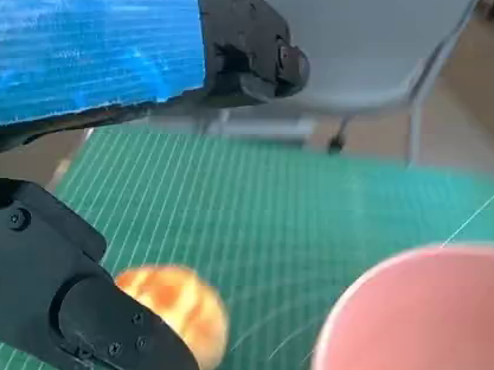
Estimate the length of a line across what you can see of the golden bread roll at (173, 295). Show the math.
True size ≈ 7.1 cm
Edge pixels: (145, 264), (224, 352)
Size in the image = √((224 - 145)² + (352 - 264)²) = 118 px
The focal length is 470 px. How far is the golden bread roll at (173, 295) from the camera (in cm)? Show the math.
Distance from the camera = focal length · true size / size in the image = 470 · 7.1 / 118 = 28.3 cm
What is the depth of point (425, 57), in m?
0.945
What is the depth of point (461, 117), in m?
1.793
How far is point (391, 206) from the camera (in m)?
0.410
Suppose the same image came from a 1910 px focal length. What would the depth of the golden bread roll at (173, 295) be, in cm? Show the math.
Distance from the camera = focal length · true size / size in the image = 1910 · 7.1 / 118 = 114.9 cm
